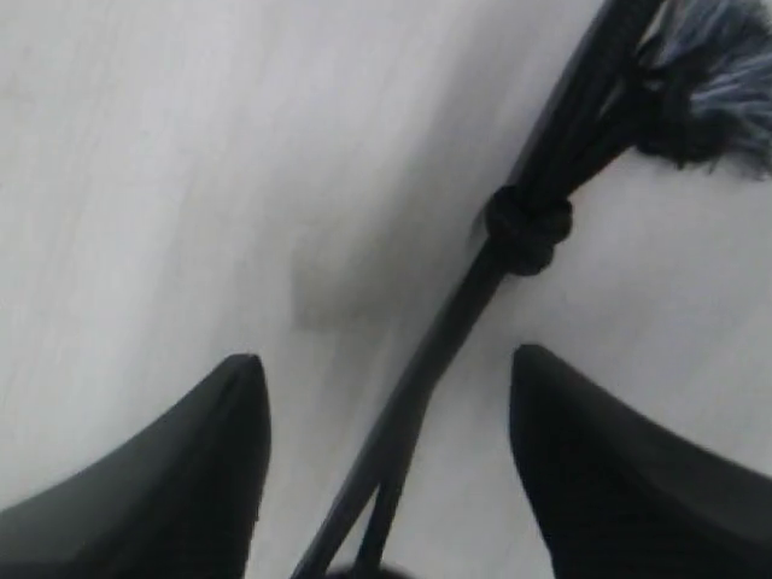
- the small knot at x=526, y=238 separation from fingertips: 0.05 meters
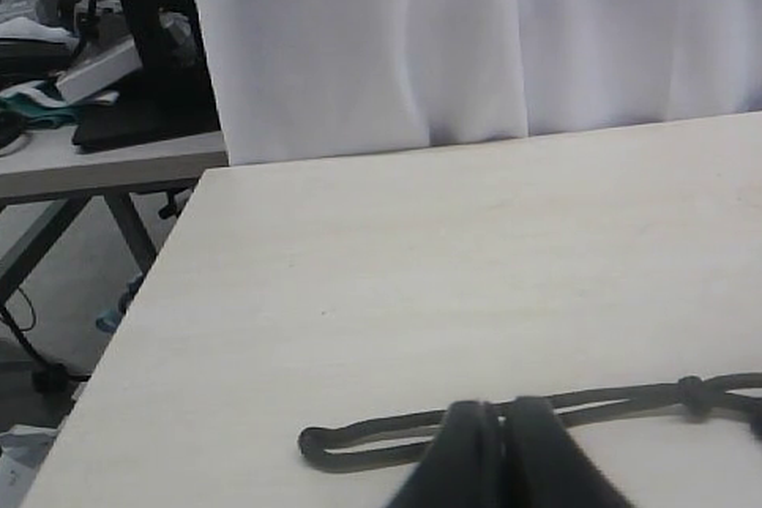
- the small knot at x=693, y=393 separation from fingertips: 0.28 meters
